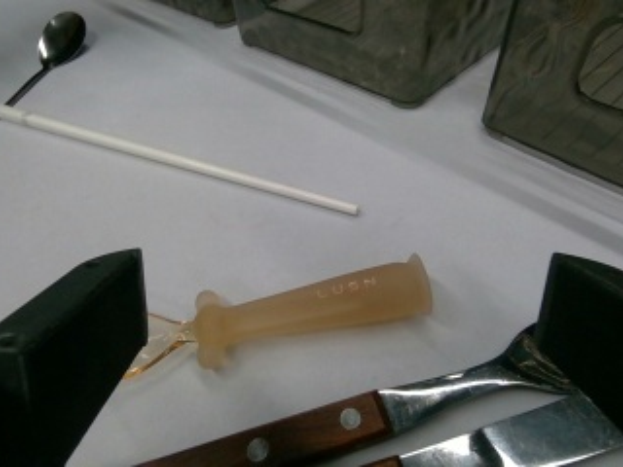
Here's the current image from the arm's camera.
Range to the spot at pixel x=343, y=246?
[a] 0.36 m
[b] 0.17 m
b
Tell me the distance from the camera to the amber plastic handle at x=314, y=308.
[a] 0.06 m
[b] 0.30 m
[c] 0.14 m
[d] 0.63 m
c
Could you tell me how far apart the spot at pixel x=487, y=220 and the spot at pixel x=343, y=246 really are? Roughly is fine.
0.06 m.
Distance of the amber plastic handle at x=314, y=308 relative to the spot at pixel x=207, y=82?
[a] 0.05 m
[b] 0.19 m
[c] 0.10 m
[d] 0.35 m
b
